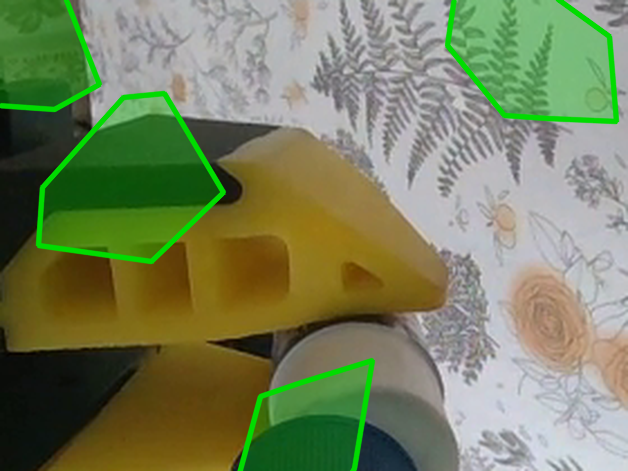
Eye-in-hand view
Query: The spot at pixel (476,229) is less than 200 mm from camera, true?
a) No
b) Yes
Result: a
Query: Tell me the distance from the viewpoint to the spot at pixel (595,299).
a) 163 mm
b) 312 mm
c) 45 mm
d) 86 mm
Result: b
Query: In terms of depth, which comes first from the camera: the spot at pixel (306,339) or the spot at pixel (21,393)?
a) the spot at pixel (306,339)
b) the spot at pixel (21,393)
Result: a
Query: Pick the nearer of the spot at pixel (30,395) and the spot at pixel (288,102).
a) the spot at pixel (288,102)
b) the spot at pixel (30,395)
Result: b
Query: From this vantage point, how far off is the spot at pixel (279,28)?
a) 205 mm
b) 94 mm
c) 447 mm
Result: c
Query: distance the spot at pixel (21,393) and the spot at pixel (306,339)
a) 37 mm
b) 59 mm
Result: b
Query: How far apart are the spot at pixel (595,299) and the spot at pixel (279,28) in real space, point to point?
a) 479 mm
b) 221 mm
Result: b
